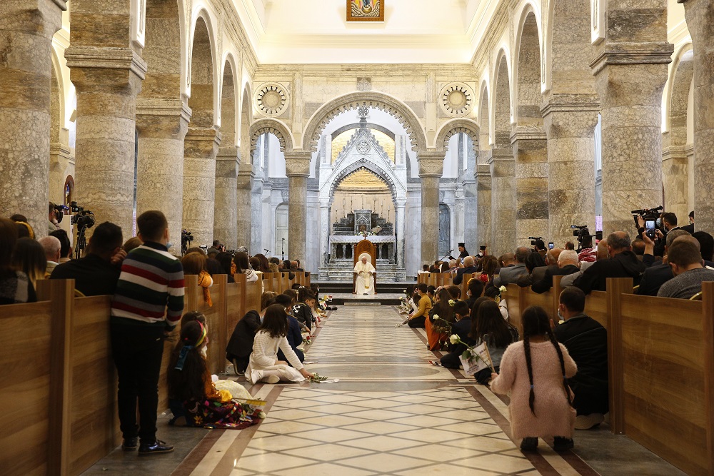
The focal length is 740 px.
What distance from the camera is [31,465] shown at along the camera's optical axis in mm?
3471

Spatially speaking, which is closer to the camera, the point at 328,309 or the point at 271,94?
the point at 328,309

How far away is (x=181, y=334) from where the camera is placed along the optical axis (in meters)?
5.45

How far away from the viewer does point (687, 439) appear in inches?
154

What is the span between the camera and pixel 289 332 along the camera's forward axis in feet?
26.6

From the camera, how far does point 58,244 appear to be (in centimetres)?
512

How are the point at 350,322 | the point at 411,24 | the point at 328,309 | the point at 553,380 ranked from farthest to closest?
the point at 411,24, the point at 328,309, the point at 350,322, the point at 553,380

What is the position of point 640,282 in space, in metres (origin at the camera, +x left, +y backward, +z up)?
(-2.13, -5.59, -0.34)

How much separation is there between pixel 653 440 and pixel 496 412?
5.58 feet

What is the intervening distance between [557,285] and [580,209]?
666 centimetres

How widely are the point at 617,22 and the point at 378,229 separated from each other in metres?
21.0

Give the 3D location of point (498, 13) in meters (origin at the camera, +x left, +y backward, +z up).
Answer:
(-3.37, -17.77, 5.37)

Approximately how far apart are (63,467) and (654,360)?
3298 millimetres

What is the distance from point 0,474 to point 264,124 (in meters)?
20.2

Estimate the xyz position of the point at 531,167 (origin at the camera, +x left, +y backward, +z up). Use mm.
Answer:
(-3722, -15859, 1507)

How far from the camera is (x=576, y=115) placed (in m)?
12.6

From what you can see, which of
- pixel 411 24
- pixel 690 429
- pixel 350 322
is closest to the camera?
pixel 690 429

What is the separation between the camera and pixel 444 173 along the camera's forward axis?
32562 millimetres

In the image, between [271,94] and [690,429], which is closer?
[690,429]

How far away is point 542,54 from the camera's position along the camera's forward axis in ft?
44.3

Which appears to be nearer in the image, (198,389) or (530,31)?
(198,389)

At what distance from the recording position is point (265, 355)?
7328 millimetres

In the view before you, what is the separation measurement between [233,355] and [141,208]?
228 inches
